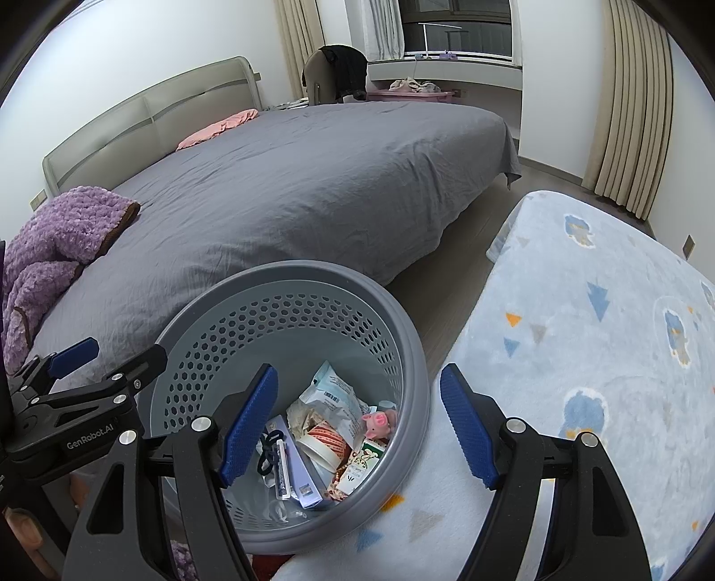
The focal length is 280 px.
1. Determine the additional camera distance of pixel x=213, y=247 over pixel x=355, y=321. In inches, please. No need to be exact. Reply in plain English.
The front-to-back separation from pixel x=355, y=321 back to pixel x=213, y=247 is 2 inches.
2. Range to pixel x=309, y=358 (inches)? No need to be exact. Reply in plain English.
The depth of pixel x=309, y=358 is 14 inches.
3. In terms of depth, which comes first from the camera: pixel x=325, y=432 or pixel x=541, y=136? Reply in plain English.
Comparing how far pixel x=325, y=432 and pixel x=541, y=136 are from the camera, the nearer is pixel x=325, y=432.
4. How much distance separates the camera from pixel x=439, y=426 (inches)? No need to be exact. Reply in plain English.
The depth at pixel x=439, y=426 is 7 inches.
5. How far from the camera would you say pixel x=447, y=260 is (inches)? No need to be exact. Reply in plain English.
The distance from the camera to pixel x=447, y=260 is 38 inches.
